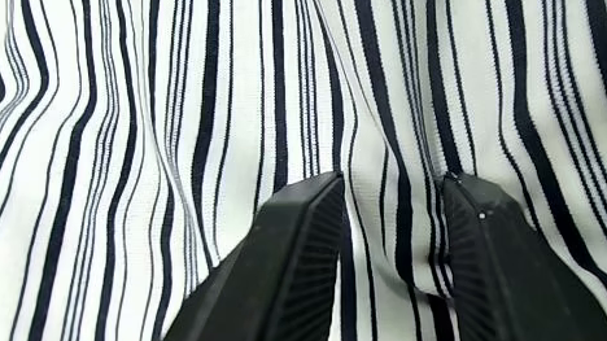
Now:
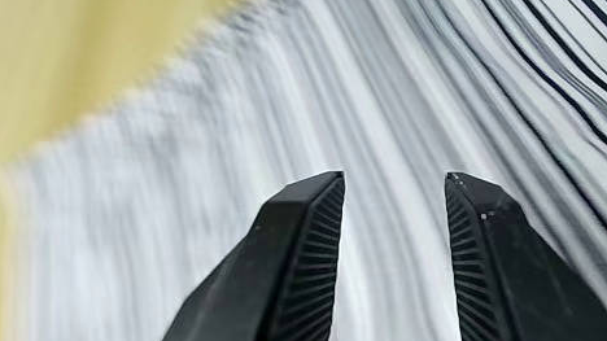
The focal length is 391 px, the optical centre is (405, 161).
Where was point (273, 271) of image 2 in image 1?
on the gripper
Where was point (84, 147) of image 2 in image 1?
out of view
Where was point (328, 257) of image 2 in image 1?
on the gripper
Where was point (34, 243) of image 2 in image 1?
out of view
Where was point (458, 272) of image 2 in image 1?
on the gripper
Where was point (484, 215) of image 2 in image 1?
on the gripper
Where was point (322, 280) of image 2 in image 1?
on the gripper
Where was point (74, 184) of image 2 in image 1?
out of view
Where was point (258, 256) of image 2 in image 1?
on the gripper
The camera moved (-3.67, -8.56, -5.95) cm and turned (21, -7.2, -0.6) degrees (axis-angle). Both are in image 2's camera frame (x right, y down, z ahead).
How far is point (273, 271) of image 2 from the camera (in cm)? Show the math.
Match in image 1: it moves with the camera, so can't triangulate
Depth by eye ≈ 6.1 cm
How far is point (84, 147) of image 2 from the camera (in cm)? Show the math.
Match in image 1: out of view, so can't triangulate
Depth by eye ≈ 28.6 cm
